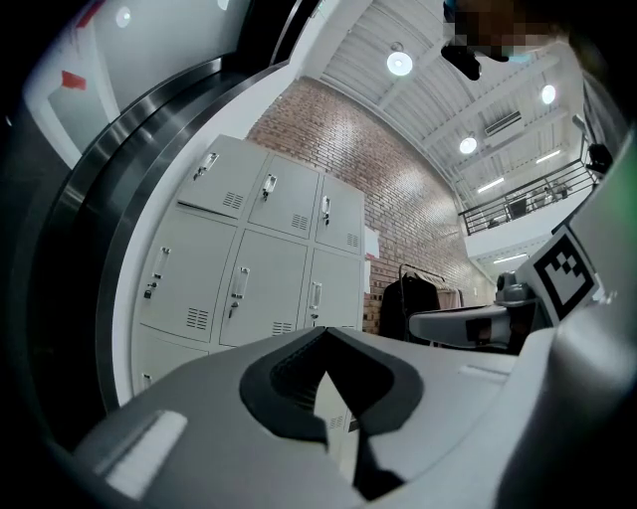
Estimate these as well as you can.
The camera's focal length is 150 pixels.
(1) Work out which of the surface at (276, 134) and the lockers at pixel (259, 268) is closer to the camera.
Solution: The lockers at pixel (259, 268)
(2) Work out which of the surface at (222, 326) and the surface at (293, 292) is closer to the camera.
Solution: The surface at (222, 326)
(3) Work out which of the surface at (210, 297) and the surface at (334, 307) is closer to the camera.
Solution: The surface at (210, 297)
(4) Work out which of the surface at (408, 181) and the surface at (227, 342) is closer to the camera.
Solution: The surface at (227, 342)
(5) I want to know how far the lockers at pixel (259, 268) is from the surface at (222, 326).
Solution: 0.240 metres
